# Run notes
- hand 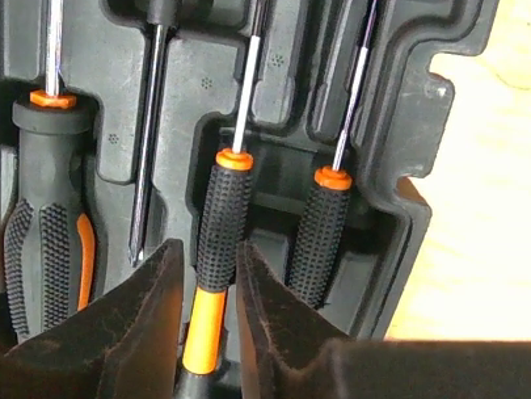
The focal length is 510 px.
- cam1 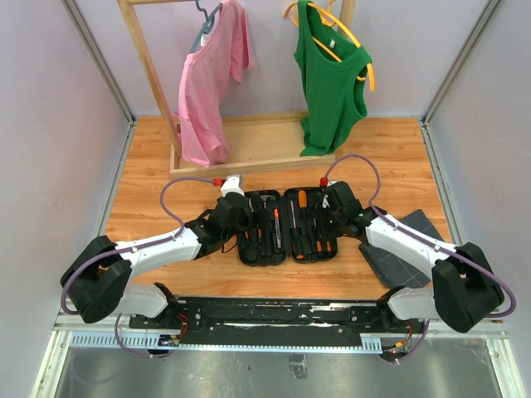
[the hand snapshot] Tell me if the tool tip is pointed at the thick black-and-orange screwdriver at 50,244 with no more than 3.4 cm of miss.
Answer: no
